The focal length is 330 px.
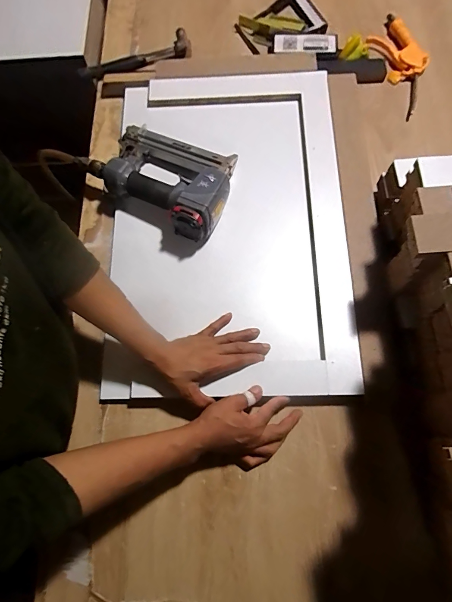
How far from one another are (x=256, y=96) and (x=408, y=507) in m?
0.723

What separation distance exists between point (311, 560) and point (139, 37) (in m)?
1.027

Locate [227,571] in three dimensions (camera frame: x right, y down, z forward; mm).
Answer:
(3, 358, 378)

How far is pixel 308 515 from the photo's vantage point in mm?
406

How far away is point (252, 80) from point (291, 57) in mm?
90

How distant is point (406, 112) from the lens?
0.689m

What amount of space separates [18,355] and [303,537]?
408 mm

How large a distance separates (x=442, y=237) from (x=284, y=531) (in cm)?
41.5

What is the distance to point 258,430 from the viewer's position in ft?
1.322

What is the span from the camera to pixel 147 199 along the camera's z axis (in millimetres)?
572

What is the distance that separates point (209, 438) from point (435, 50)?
831 millimetres

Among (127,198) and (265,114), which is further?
(265,114)

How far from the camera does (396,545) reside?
0.365 m

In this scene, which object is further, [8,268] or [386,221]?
[386,221]

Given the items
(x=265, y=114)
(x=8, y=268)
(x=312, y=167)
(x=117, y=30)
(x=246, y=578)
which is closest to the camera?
(x=8, y=268)

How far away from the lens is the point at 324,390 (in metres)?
0.448

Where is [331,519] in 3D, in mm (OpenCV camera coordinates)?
(142, 299, 402)

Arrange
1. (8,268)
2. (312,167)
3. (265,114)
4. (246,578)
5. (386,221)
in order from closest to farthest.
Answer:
(8,268) → (246,578) → (386,221) → (312,167) → (265,114)

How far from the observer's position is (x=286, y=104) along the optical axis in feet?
2.260

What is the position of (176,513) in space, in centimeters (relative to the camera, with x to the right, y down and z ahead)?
(-6.8, 29.6, 41.0)

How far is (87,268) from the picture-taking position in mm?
408

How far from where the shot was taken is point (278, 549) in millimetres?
387

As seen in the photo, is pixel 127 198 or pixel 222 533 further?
pixel 127 198
